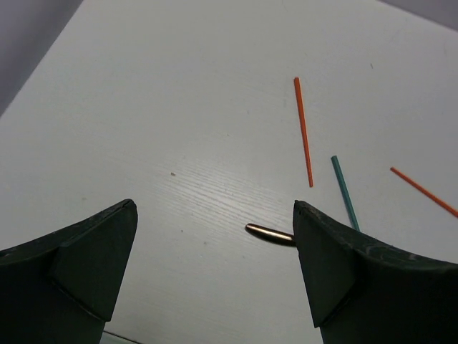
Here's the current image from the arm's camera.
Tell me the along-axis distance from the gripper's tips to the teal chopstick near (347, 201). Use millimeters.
Around 153 millimeters forward.
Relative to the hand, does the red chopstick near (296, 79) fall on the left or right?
Right, no doubt.
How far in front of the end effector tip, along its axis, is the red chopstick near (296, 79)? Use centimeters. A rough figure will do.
About 34 centimeters, forward only.
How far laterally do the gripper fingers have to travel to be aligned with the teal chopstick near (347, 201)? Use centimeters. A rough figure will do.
19 centimeters right to line up with the teal chopstick near (347, 201).
